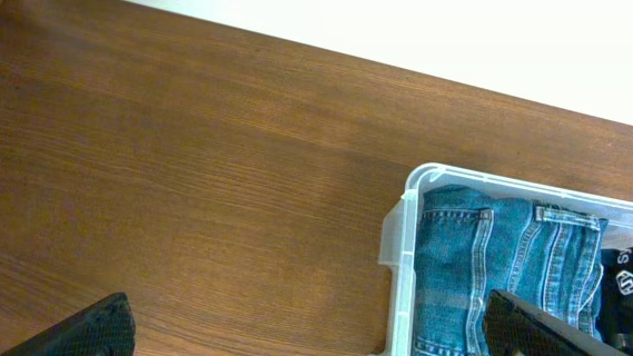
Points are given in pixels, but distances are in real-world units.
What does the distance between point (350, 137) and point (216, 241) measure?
222mm

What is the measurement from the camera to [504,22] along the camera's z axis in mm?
431

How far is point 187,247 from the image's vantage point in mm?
425

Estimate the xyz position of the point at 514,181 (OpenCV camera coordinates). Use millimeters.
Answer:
(187, 4, 342)

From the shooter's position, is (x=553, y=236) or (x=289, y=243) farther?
(x=289, y=243)

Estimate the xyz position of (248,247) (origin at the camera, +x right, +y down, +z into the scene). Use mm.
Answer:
(-82, 84, 434)

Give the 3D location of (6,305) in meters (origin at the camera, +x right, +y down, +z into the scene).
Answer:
(-0.340, 0.139, 0.384)

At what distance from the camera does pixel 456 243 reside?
347mm

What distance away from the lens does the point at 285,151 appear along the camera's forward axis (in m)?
0.476

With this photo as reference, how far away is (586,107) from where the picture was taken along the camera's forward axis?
54.1cm

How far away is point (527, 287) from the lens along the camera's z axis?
13.84 inches

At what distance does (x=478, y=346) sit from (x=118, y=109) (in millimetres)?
492

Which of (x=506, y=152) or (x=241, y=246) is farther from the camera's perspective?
(x=506, y=152)

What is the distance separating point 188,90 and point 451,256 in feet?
1.260

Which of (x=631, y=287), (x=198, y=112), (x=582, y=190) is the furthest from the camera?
(x=582, y=190)

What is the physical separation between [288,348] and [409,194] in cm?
22.6

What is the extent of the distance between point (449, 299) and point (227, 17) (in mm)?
458

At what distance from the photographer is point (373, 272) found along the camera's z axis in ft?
1.452

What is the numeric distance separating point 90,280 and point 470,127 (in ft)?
1.726

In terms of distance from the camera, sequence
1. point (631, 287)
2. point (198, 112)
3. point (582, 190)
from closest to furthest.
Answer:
point (631, 287)
point (198, 112)
point (582, 190)

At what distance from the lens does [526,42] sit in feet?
1.479

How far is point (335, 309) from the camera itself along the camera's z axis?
0.424 meters
